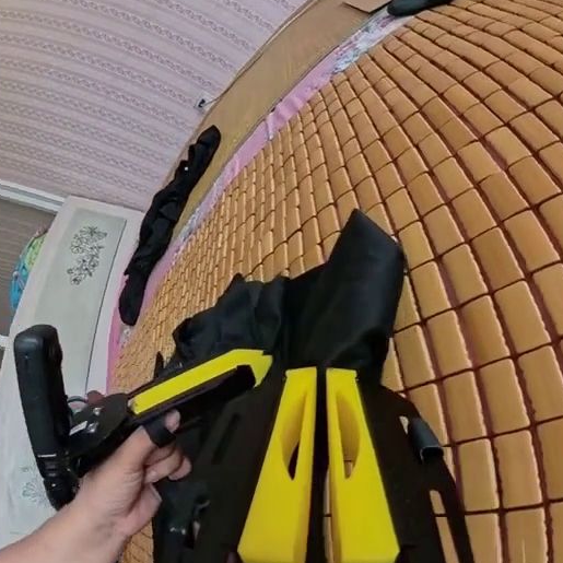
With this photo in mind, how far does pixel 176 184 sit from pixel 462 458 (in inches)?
43.07

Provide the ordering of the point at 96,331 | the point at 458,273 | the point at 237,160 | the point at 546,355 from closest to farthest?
the point at 546,355
the point at 458,273
the point at 237,160
the point at 96,331

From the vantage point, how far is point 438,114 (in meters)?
0.241

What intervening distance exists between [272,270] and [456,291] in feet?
0.747

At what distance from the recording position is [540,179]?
0.491ft

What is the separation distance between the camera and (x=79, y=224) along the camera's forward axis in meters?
1.684

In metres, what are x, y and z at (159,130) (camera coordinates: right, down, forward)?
(-0.649, -0.831, 1.531)

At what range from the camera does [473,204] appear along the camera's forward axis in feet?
0.604

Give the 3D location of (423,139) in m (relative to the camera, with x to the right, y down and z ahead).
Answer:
(0.118, -0.132, 0.246)

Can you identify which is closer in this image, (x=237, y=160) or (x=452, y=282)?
(x=452, y=282)

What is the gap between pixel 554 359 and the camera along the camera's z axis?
0.366ft

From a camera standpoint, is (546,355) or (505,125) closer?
(546,355)

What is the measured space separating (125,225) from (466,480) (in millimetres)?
2074

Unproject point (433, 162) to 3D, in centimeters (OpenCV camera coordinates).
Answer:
(11.8, -10.3, 22.7)

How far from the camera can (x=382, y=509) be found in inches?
2.10

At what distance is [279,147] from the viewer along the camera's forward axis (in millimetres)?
500

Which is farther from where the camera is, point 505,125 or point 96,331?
point 96,331

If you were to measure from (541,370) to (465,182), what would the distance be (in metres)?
0.141

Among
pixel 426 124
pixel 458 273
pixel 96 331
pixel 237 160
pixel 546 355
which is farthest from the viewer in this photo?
pixel 96 331

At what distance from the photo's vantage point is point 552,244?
0.133 meters

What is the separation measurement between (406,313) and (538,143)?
156mm

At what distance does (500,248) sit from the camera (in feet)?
0.522

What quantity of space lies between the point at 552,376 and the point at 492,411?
3.8 cm
